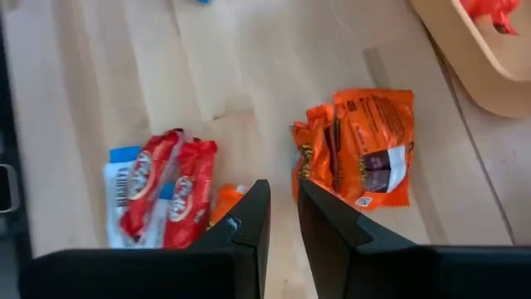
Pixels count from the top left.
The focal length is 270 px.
In reality, the orange packet at (375, 110) is 4 cm wide.
The camera sees the orange packet at (375, 110) at a depth of 17 cm.
The overall length of the orange packet at (375, 110) works out to 8 cm.
